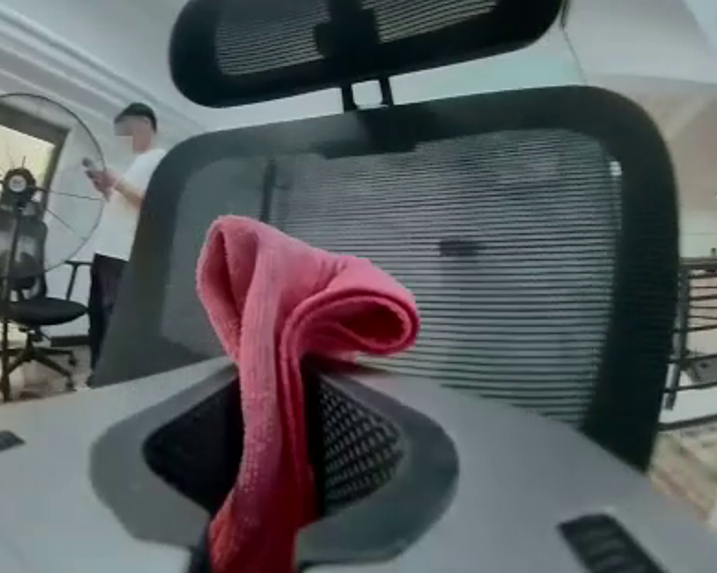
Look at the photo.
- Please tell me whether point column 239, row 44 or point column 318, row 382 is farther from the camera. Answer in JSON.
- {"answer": "point column 239, row 44"}
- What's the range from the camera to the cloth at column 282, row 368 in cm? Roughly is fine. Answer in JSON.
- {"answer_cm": 9}
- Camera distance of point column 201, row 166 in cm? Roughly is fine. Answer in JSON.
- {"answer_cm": 28}
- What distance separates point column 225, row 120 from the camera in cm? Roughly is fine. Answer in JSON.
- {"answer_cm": 191}
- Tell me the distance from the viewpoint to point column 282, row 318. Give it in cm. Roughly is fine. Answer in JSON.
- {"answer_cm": 9}
